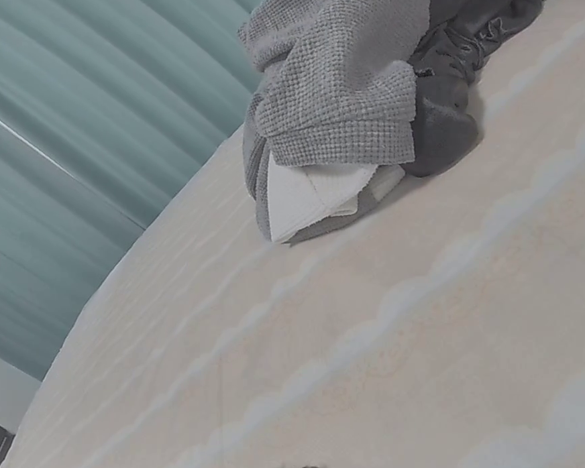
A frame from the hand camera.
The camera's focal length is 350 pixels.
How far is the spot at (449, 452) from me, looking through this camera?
8.7 cm
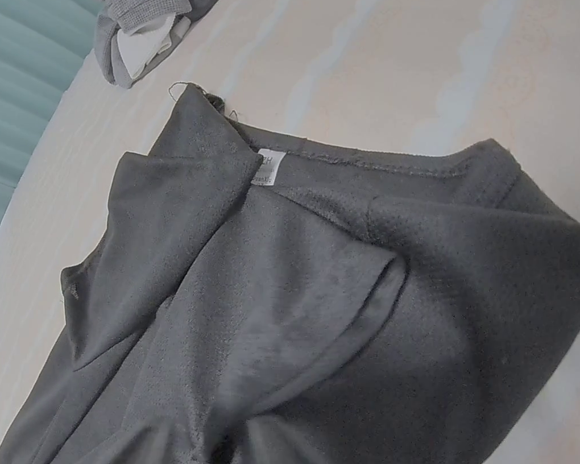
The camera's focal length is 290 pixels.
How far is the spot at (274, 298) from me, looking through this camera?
10.2 cm
